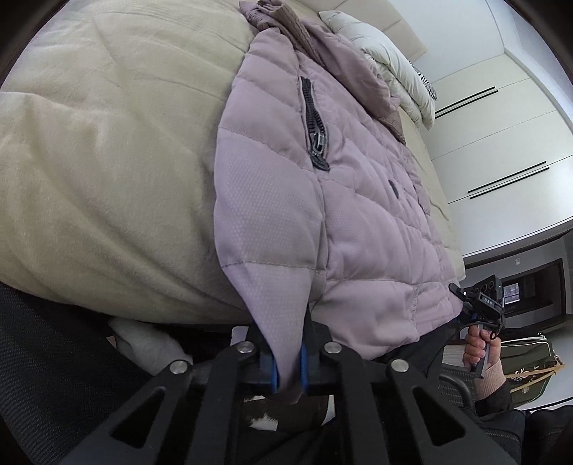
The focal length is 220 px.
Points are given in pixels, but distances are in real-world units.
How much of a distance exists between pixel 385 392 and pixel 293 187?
0.103 m

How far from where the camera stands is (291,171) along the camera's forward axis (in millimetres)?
118

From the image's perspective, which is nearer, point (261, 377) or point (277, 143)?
point (261, 377)

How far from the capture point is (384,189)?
0.205 meters

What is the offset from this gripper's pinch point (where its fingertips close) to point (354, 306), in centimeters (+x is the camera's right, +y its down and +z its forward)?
(4.3, 0.4, 0.1)

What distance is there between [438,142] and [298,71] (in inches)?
86.55

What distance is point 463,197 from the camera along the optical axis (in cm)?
143.7

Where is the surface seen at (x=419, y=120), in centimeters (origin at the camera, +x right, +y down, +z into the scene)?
(94.5, -90.4, 117.4)

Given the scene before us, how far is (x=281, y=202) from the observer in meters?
0.101

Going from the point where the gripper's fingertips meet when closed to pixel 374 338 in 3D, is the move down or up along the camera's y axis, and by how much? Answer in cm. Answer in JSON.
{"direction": "down", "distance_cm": 3.2}

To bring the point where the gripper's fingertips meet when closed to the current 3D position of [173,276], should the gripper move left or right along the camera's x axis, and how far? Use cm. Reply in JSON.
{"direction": "left", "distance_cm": 5.3}

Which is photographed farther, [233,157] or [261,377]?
[233,157]

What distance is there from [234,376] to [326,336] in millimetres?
44

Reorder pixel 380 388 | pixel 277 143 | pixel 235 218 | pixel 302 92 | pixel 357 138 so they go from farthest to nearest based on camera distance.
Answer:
pixel 357 138, pixel 302 92, pixel 277 143, pixel 235 218, pixel 380 388

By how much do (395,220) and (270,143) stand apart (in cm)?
15.0

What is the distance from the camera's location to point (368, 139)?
0.794ft

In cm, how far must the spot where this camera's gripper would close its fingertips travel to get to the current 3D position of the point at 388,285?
8.4

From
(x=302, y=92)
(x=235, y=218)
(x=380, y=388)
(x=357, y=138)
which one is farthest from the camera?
(x=357, y=138)

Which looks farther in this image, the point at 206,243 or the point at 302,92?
the point at 302,92

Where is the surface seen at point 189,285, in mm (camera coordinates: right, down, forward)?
(-47, 19, 97)

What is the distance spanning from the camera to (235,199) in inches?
3.52

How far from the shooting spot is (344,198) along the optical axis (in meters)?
0.148

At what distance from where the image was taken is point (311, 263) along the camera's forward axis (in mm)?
107

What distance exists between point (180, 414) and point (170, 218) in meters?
0.084

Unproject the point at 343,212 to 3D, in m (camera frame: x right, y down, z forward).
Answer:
(0.037, -0.022, 0.141)

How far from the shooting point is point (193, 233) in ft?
0.318

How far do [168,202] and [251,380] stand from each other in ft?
0.287
